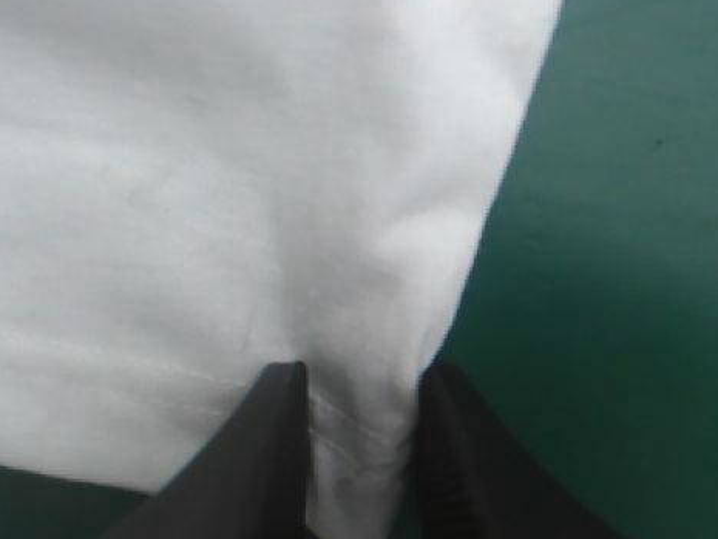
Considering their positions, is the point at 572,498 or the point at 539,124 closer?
the point at 572,498

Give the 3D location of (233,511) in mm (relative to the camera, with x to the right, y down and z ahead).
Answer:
(-13, 24, 79)

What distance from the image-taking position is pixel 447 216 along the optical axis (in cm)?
10.7

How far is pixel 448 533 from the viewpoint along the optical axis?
9.7 cm

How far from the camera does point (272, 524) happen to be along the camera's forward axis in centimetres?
8.7

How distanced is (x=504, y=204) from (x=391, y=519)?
0.052m

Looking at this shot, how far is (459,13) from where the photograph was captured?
0.100 meters

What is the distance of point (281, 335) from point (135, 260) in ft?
0.079

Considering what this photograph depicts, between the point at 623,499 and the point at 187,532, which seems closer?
the point at 187,532

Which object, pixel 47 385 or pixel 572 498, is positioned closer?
pixel 572 498

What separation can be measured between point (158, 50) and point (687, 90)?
0.236 feet

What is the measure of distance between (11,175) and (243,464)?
0.055m

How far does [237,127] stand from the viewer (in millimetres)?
107

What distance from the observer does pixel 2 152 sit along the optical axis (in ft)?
0.356

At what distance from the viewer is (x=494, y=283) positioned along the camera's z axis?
0.368ft

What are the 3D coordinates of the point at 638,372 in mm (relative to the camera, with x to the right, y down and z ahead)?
(41, 15, 115)

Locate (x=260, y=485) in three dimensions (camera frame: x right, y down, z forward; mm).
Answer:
(-11, 23, 85)

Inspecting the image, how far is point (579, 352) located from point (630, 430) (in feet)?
0.048

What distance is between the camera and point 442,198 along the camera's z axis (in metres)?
0.106

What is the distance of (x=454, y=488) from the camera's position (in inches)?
3.63
